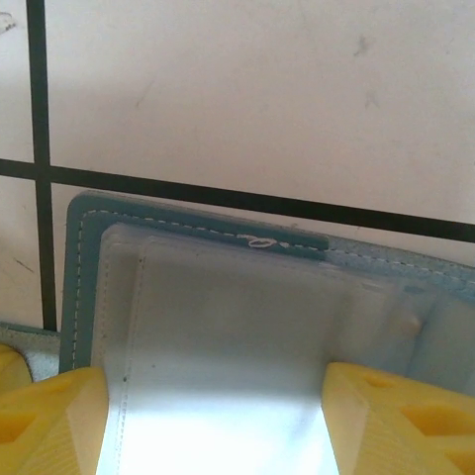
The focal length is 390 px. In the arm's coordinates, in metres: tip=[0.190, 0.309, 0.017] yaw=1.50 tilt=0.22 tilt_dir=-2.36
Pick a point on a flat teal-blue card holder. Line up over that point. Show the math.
Flat teal-blue card holder: pixel (88, 257)
Going straight down, the gripper lands at: (215, 384)
Gap right in the picture ≈ -0.030 m
Gap up in the picture ≈ 0.030 m
Picture right, in the arm's axes = (cos(yaw), sin(yaw)) = (cos(1.50), sin(1.50)) = (0.071, 0.997)
Picture up, in the arm's axes = (-sin(yaw), cos(yaw)) = (-0.997, 0.071)
Move = gap right × picture right + gap up × picture up = -0.030 × (0.071, 0.997) + 0.030 × (-0.997, 0.071) = (-0.032, -0.028) m
Goal = tip + move = (0.190, 0.309) + (-0.032, -0.028) = (0.158, 0.281) m
Length of the move = √((-0.032)² + (-0.028)²) = 0.043 m
Lined up to begin with (within 0.02 m)? 0.043 ≥ 0.02, so no
